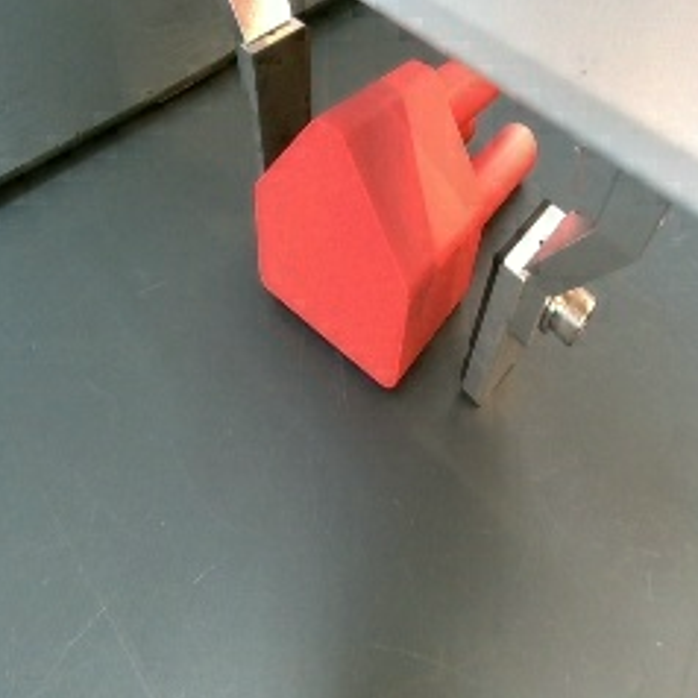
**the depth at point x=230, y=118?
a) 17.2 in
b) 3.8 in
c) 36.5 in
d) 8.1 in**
d)

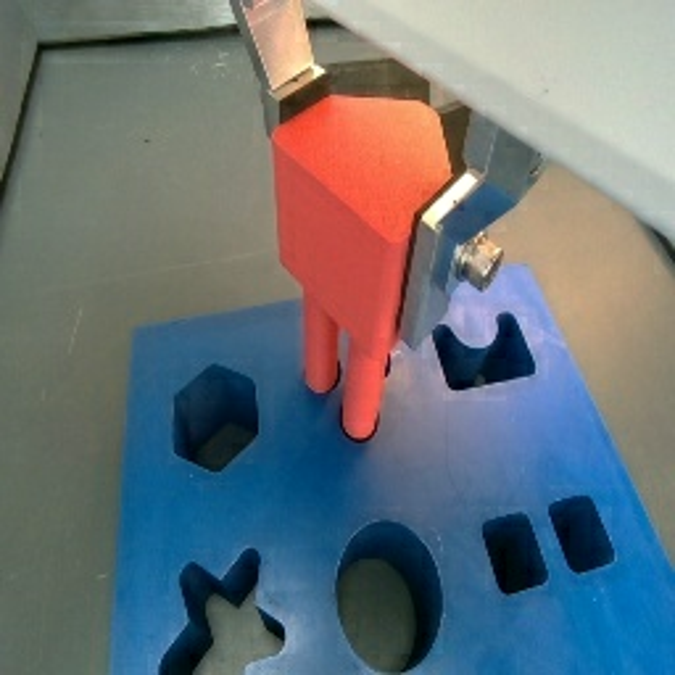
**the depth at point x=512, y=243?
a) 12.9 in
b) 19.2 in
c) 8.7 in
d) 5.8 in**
a)

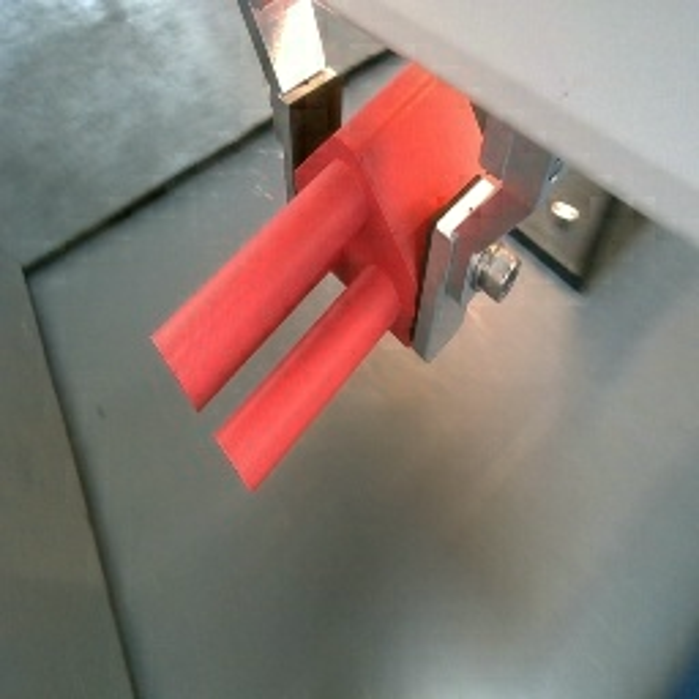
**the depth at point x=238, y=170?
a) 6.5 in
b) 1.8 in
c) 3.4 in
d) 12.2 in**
d)

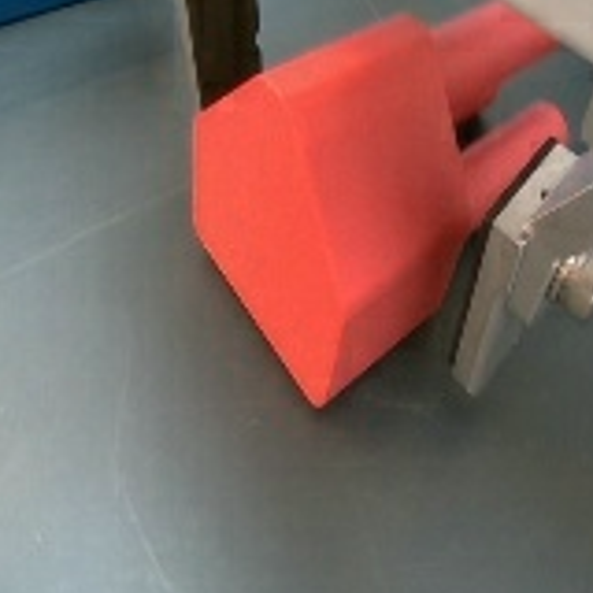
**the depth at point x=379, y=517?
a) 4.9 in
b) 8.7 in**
a)

